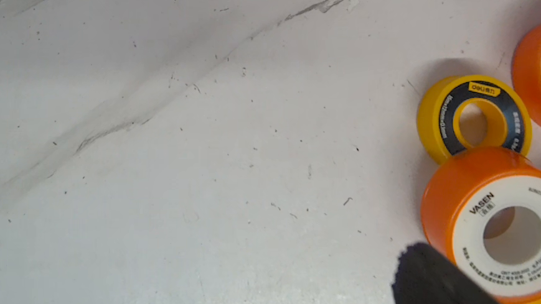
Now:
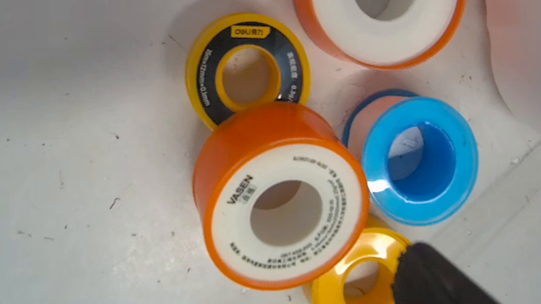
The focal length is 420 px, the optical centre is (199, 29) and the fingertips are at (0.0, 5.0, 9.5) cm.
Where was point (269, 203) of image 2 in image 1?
[489, 228]
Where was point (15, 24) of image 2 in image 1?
[295, 48]
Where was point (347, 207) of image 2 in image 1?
out of view
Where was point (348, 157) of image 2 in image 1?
out of view
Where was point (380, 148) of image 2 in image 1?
out of view
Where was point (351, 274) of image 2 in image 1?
out of view
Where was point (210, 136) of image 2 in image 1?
[443, 162]
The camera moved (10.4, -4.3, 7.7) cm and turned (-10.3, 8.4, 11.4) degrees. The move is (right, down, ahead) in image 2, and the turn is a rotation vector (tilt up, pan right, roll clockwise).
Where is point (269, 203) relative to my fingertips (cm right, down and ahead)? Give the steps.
Match in image 1: (489, 228)
Lens distortion: small
With the camera's turn undone = (489, 228) rotated by (10.3, -8.4, -11.4) degrees = (416, 84)
Shift in x = 416 - 269 = 147 px
Pixels from centre = 416 - 199 = 217 px
Depth = (focal length · move right - pixels from centre · move ahead) / shift = (420 · 10.4 - 217 · 7.7) / 147 = (4368 - 1670.9) / 147 = 2697.1 / 147 = 18.3 cm
Right of the camera ≈ 3.1 cm
Down from the camera ≈ 7.2 cm
From the fingertips = (right, down, depth) - fingertips = (3.1, 7.2, 18.3) - (0.0, 5.0, 9.5) = (3.1, 2.2, 8.8) cm
Between the fingers? no
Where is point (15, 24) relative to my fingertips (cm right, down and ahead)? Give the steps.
Match in image 1: (295, 48)
Lens distortion: small
With the camera's turn undone = (295, 48) rotated by (10.3, -8.4, -11.4) degrees = (227, -40)
Shift in x = 227 - 15 = 212 px
Pixels from centre = 227 - 199 = 28 px
Depth = (focal length · move right - pixels from centre · move ahead) / shift = (420 · 10.4 - 28 · 7.7) / 212 = (4368 - 215.6) / 212 = 4152.4 / 212 = 19.6 cm
Right of the camera = (x - centre x) · depth / focal length = (15 - 199) · 19.6 / 420 = -8.6 cm
Down from the camera = (y - centre y) · depth / focal length = (24 - 29) · 19.6 / 420 = -0.2 cm
From the fingertips = (right, down, depth) - fingertips = (-8.6, -0.2, 19.6) - (0.0, 5.0, 9.5) = (-8.6, -5.2, 10.1) cm
Between the fingers? no
